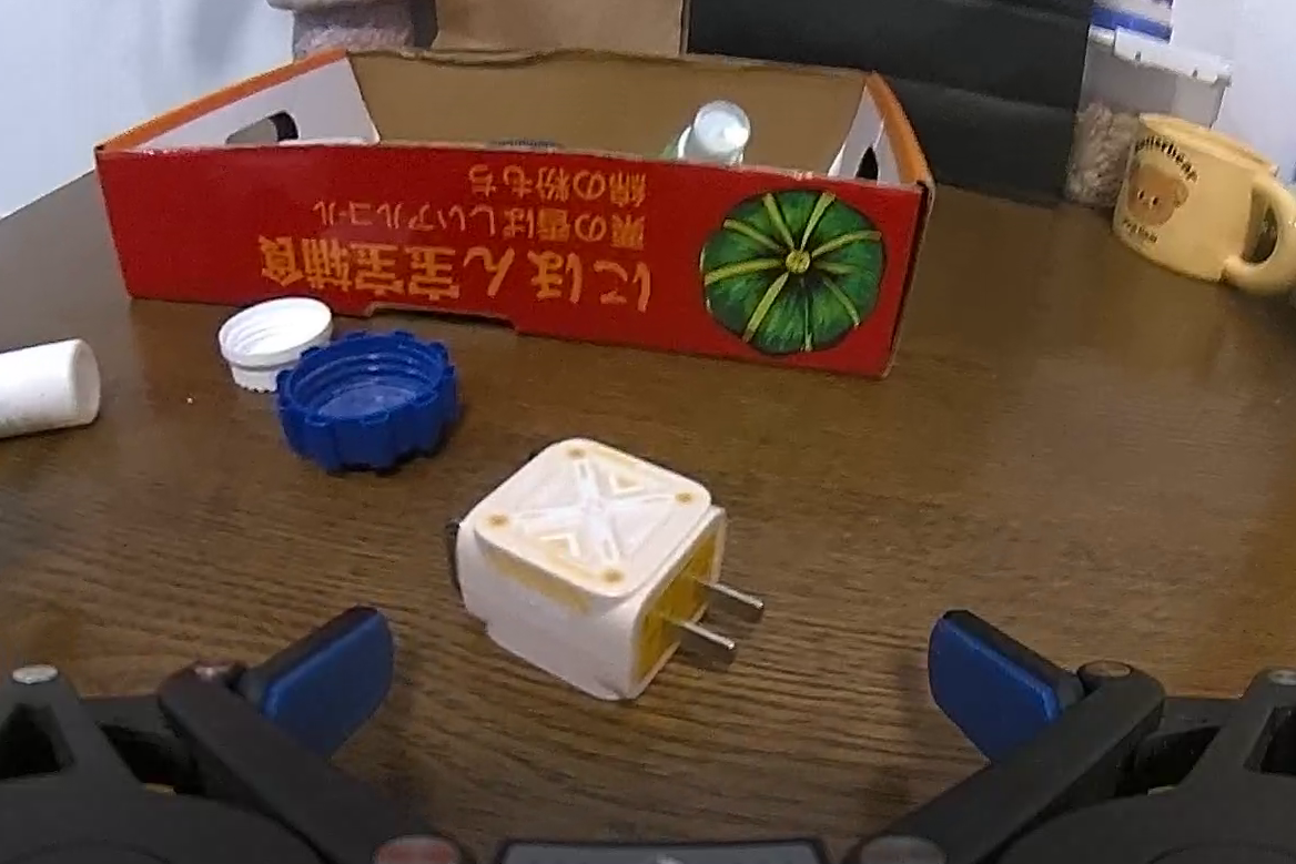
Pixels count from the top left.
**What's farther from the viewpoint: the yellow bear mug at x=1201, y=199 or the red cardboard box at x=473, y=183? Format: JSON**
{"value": "yellow bear mug"}

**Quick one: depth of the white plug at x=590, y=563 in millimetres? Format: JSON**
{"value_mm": 151}

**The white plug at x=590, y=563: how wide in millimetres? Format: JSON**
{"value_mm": 53}

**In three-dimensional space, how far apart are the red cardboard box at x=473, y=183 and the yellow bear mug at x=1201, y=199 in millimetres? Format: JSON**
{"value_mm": 384}

